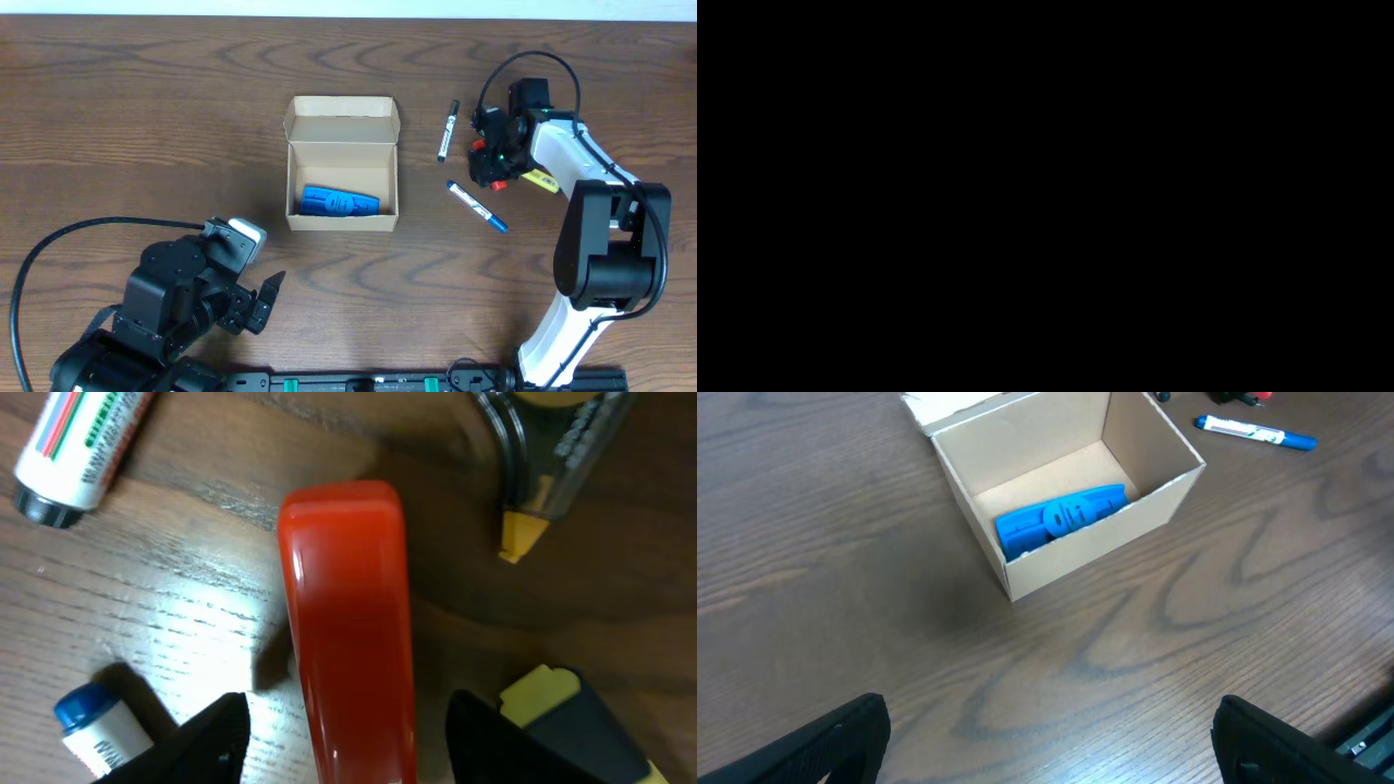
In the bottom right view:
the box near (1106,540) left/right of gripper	Right
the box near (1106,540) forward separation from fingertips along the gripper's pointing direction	248 millimetres
